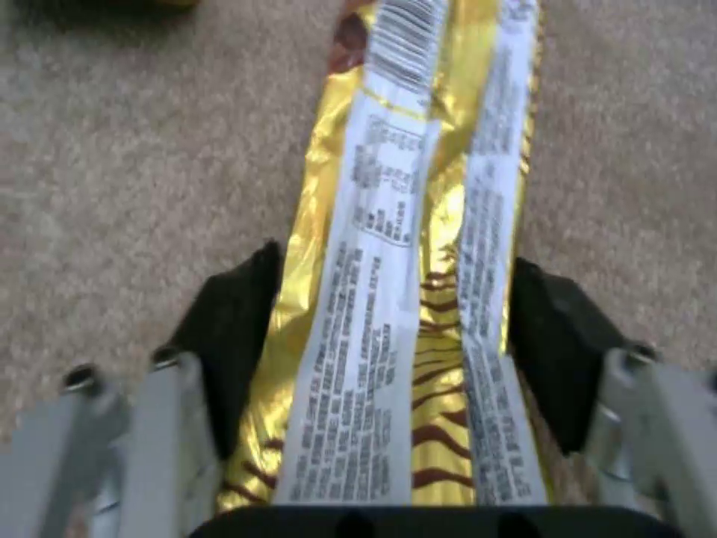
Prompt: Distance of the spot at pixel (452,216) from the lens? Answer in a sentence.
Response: The picture puts the spot at pixel (452,216) at a depth of 0.130 metres.

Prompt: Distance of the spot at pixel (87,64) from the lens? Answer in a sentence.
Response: The picture puts the spot at pixel (87,64) at a depth of 0.154 metres.

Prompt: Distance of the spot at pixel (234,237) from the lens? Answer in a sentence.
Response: The picture puts the spot at pixel (234,237) at a depth of 0.127 metres.

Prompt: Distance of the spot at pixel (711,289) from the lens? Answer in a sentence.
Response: The picture puts the spot at pixel (711,289) at a depth of 0.141 metres.

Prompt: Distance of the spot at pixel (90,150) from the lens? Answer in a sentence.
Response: The picture puts the spot at pixel (90,150) at a depth of 0.135 metres.

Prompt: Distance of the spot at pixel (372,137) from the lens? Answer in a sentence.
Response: The picture puts the spot at pixel (372,137) at a depth of 0.139 metres.

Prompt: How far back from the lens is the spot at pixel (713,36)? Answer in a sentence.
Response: The spot at pixel (713,36) lies at roughly 0.224 metres from the camera.

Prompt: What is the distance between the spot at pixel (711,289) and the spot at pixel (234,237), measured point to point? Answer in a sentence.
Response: As the crow flies, the spot at pixel (711,289) to the spot at pixel (234,237) is 0.183 metres.

